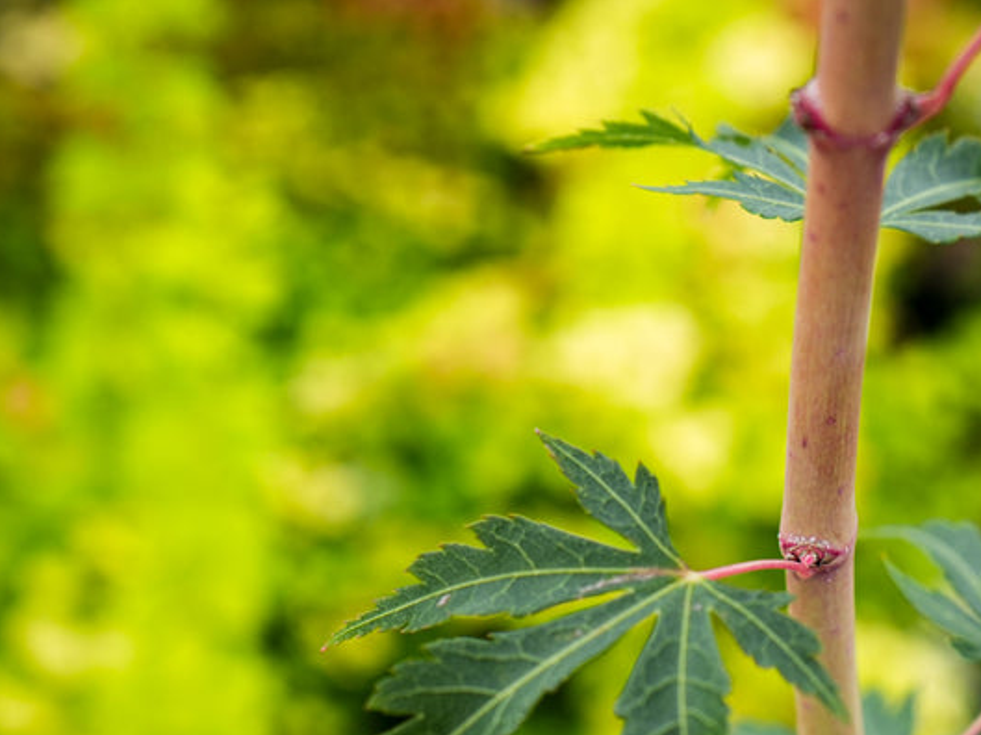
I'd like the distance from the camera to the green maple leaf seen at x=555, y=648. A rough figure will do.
16 centimeters
